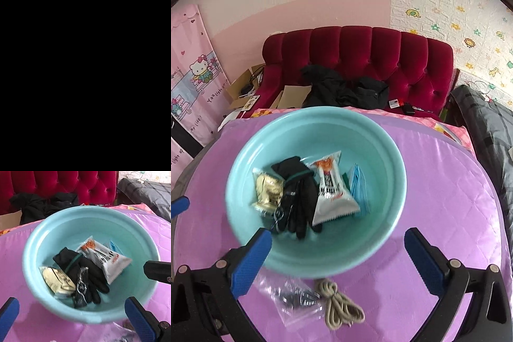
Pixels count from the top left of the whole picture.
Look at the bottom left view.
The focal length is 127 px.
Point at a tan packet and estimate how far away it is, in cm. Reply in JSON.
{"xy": [58, 280], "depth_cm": 24.5}
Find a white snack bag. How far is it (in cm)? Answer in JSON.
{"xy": [106, 259], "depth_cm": 26.4}
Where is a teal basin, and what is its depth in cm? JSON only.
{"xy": [40, 243], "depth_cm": 27.0}
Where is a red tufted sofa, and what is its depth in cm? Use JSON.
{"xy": [53, 179], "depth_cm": 85.4}
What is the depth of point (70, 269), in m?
0.276
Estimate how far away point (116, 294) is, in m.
0.266
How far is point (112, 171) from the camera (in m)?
0.879
